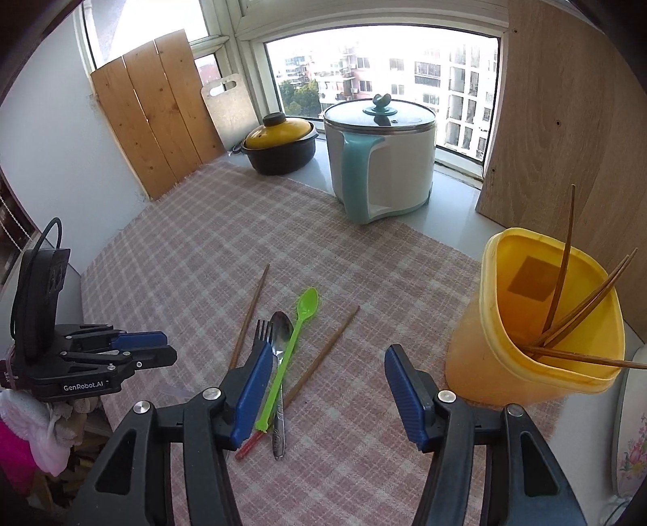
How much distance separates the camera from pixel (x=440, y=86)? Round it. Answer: 0.34 meters
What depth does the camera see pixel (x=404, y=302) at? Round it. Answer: 0.28 meters
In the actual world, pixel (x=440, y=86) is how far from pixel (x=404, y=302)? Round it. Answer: 0.44 meters
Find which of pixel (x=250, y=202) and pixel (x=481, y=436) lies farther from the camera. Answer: pixel (x=250, y=202)
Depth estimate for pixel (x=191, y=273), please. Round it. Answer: 0.36 meters
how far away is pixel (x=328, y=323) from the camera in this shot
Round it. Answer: 0.28 meters
